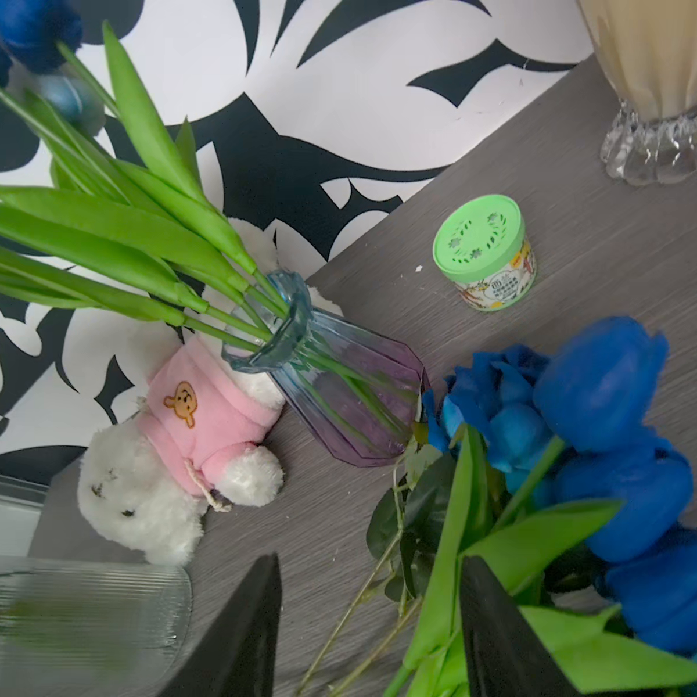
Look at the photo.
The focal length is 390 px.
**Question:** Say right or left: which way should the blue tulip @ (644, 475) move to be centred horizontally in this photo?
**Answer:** Left

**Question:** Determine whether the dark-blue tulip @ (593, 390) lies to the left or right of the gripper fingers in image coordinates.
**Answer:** Right

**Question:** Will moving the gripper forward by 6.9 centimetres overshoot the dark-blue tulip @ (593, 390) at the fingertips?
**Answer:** Yes

